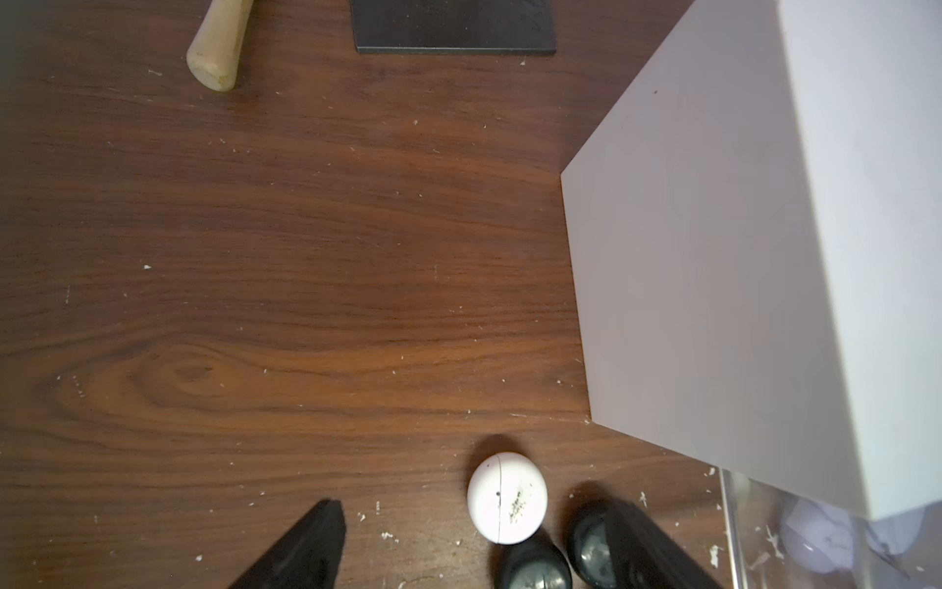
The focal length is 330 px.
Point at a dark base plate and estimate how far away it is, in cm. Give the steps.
Position in the image: (394, 25)
Edges: (353, 26), (552, 26)
Size in pixels = 552 - 353 = 199 px
Real size ≈ 14.3 cm
Depth = focal length × real size / size in pixels = 330 × 14.3 / 199 = 23.7 cm
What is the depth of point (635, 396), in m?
0.176
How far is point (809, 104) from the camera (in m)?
0.095
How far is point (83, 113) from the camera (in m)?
0.194
